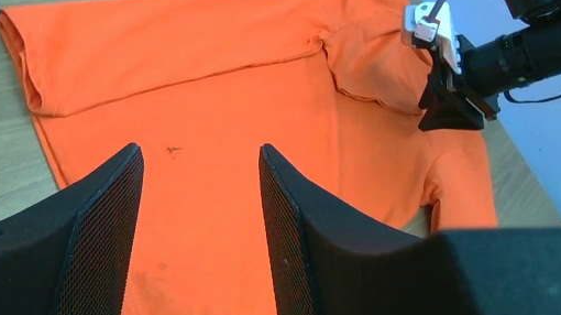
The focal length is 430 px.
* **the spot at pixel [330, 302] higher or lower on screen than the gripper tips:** lower
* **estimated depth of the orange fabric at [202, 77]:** 43.6 cm
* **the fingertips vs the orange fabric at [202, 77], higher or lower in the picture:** lower
